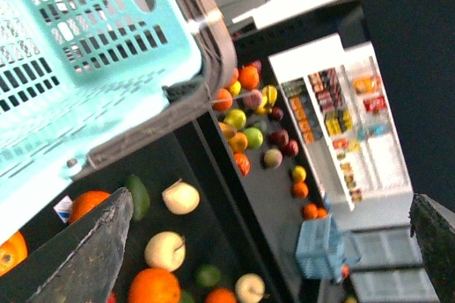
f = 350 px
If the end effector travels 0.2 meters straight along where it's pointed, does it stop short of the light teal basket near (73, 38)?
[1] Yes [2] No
[1]
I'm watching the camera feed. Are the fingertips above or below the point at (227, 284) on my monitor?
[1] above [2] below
[1]
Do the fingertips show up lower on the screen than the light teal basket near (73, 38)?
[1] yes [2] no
[1]
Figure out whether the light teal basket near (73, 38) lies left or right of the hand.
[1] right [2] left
[2]
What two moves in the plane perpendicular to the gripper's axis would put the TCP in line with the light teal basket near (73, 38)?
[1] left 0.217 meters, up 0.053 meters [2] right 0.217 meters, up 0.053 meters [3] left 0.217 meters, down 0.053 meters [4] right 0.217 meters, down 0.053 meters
[3]
